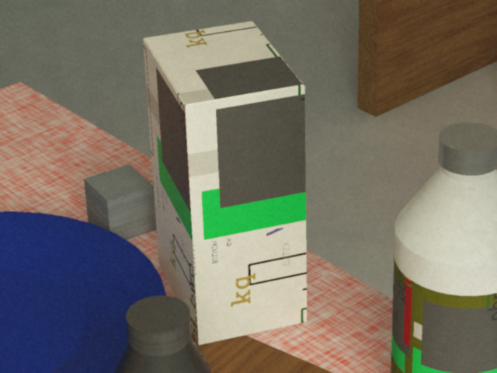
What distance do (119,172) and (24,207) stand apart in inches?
3.07

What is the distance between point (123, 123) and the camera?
2.956 meters

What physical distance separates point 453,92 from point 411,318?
235.6 centimetres

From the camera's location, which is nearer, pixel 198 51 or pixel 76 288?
pixel 198 51

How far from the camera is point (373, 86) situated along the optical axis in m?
2.916

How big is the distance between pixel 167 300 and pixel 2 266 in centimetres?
25.8

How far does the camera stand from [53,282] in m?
0.891

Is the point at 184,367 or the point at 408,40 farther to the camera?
the point at 408,40

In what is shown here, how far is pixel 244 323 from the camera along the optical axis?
84.0cm

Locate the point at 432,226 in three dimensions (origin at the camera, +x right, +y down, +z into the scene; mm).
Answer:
(89, 19, 696)

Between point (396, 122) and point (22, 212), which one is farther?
point (396, 122)

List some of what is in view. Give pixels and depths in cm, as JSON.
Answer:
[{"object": "box", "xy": [228, 178], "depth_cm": 78.7}]

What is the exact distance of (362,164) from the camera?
278.5 cm

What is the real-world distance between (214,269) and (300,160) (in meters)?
0.080

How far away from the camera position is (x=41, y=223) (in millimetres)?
930

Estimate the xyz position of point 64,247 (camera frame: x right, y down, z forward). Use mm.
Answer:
(-117, 39, 912)

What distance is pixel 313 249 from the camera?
2.532 m

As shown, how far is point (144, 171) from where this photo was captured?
3.333 feet
